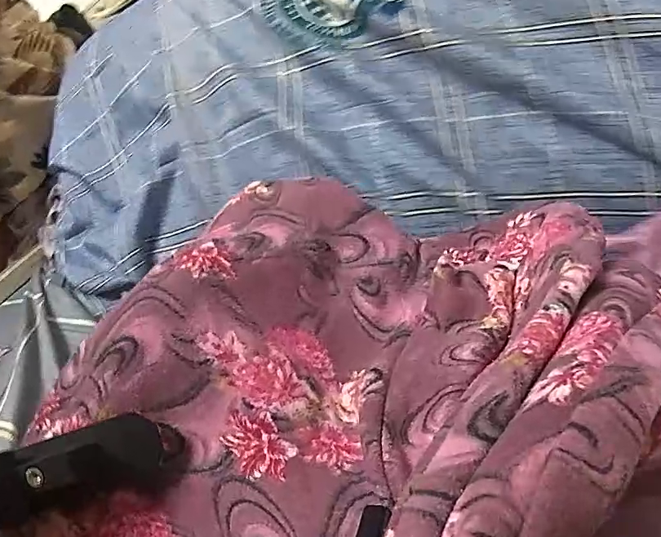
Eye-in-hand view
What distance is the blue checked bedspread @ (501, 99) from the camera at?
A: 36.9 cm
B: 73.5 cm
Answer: A
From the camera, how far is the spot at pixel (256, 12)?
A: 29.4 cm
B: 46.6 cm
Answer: B
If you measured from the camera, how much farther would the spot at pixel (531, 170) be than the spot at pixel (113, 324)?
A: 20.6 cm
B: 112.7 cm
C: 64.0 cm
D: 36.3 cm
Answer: A
